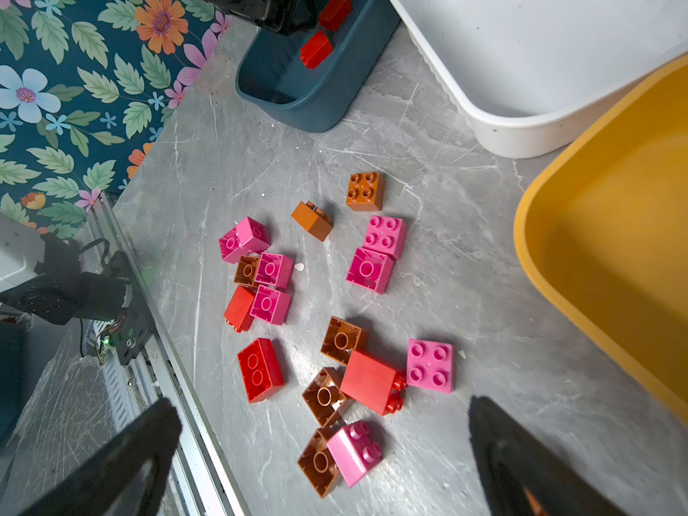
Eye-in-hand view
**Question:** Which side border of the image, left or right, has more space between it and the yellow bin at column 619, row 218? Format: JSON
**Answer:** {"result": "left"}

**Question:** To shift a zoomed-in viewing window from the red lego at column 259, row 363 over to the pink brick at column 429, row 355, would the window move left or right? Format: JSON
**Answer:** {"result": "right"}

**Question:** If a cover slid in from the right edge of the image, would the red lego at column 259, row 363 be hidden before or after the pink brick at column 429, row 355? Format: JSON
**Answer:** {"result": "after"}

